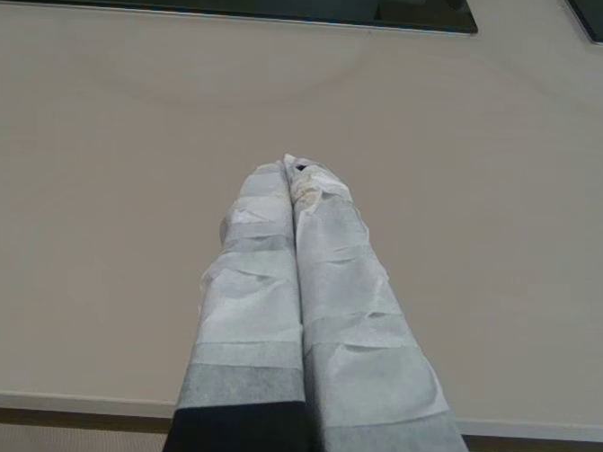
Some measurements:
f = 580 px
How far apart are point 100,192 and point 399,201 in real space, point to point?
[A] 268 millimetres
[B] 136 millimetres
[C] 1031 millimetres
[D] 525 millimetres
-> B
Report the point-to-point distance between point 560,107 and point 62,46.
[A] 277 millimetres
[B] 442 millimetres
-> A
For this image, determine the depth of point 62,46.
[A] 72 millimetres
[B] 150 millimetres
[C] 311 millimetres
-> C
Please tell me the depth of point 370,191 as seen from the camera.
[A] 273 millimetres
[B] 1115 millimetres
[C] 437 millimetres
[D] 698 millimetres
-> A
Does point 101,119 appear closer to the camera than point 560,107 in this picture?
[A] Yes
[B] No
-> A
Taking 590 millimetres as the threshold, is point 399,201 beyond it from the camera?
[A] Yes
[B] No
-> B
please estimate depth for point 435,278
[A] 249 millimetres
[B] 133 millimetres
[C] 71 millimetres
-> A
